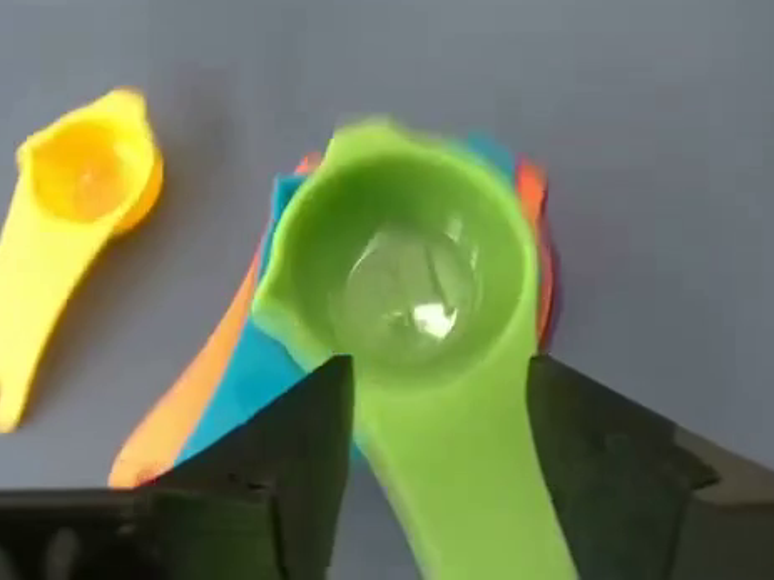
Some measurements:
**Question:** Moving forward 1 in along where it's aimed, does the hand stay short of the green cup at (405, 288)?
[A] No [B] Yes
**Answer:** [B]

